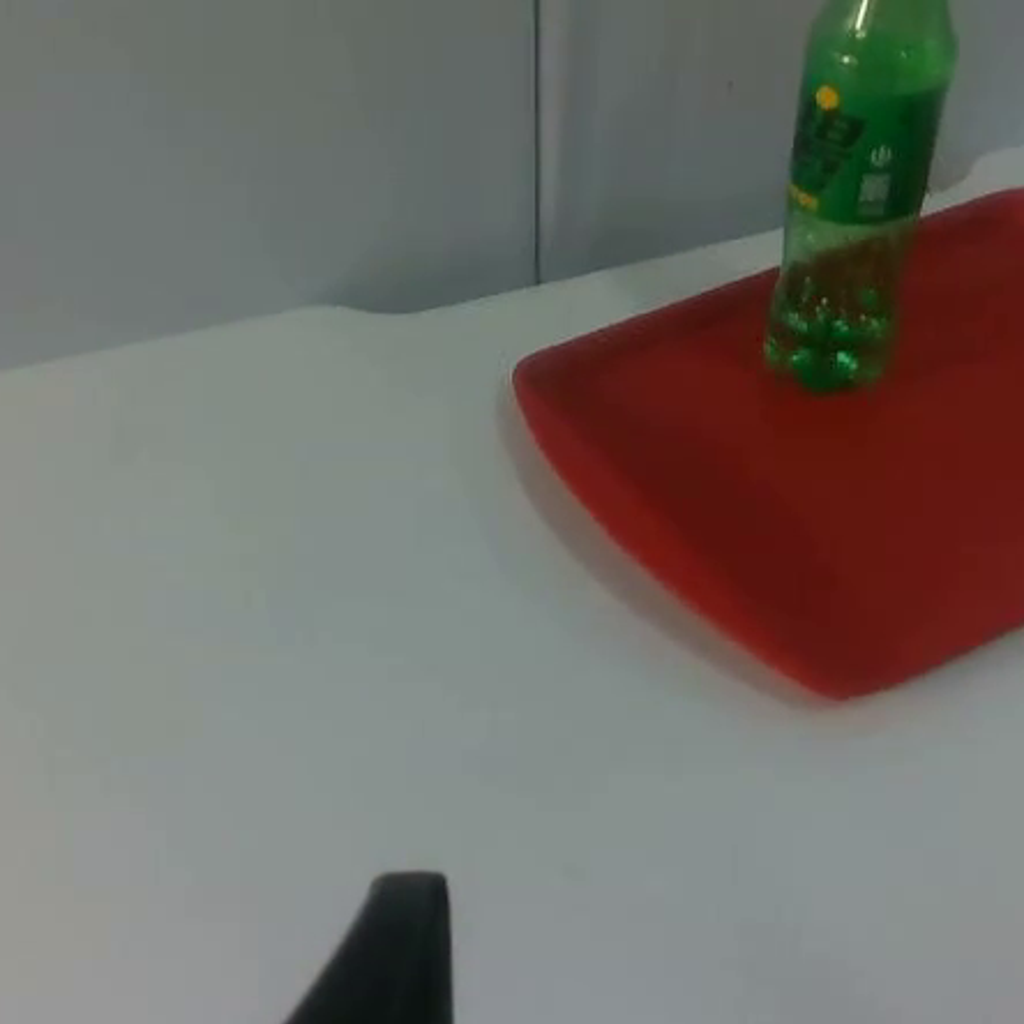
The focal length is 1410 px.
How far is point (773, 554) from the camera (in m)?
0.60
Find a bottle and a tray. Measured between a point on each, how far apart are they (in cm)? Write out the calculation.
Bottle: pixel (882, 56), depth ≈ 56.9 cm
Tray: pixel (872, 531), depth ≈ 61.3 cm
Offset across the image ≈ 18.8 cm
Depth offset = 61.3 - 56.9 = 4.4 cm
Total distance = sqrt(offset across the image^2 + depth offset^2) = sqrt(18.8^2 + 4.4^2) = 19.3 cm
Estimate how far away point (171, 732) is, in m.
0.55
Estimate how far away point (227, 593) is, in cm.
60.1
